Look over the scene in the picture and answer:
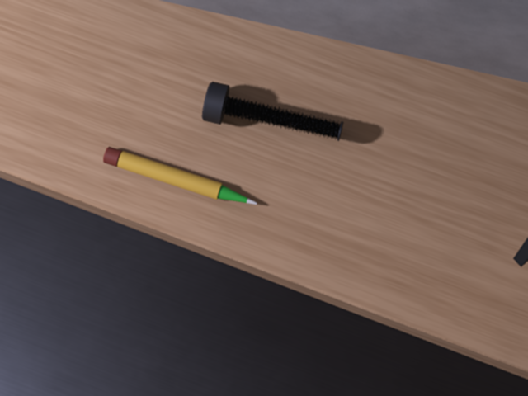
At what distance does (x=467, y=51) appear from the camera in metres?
1.19

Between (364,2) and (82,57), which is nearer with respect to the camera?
(364,2)

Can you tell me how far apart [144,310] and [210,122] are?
846 millimetres

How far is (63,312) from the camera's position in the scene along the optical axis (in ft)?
6.62

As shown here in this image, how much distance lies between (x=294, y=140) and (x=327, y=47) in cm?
7.9

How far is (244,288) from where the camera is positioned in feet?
6.64

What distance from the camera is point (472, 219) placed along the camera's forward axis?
1194 mm

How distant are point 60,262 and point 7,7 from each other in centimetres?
83.0

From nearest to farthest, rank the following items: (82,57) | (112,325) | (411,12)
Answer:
(411,12) < (82,57) < (112,325)

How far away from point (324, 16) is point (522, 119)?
170mm

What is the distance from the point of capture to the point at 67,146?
120.9 centimetres

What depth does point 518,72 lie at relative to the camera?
1.20 metres

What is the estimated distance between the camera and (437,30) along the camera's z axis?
116.2 cm

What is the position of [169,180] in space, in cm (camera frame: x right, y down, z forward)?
(-7.0, -1.3, 119.1)

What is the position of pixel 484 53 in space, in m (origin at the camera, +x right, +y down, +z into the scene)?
(0.163, -0.107, 1.183)

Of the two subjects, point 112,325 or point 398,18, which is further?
point 112,325

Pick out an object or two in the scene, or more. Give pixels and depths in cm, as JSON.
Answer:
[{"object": "bolt", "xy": [253, 112], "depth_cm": 119.5}]

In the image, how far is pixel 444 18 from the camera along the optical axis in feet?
3.73
